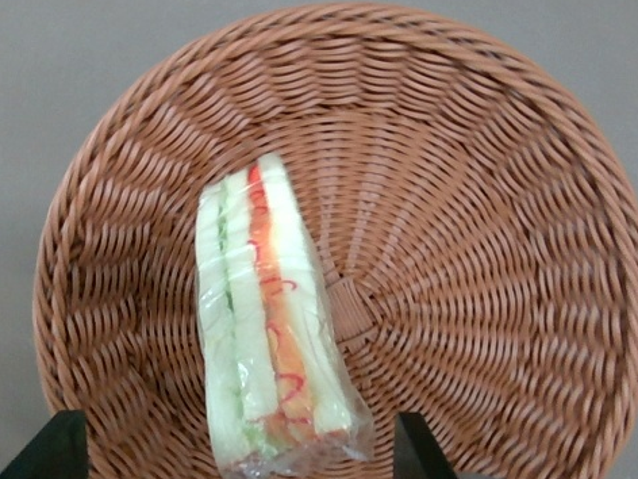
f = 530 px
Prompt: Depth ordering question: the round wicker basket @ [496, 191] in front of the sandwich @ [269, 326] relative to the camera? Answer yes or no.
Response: No

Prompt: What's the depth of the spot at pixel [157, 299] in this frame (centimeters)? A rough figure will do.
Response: Around 28 cm.

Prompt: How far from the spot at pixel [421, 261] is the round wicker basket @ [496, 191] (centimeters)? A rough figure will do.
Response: ~6 cm

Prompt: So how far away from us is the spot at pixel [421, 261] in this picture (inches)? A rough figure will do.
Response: Roughly 11 in from the viewpoint.

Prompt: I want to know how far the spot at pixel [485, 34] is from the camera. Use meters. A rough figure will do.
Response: 0.24 m, roughly.

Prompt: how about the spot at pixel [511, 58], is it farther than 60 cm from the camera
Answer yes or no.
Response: No

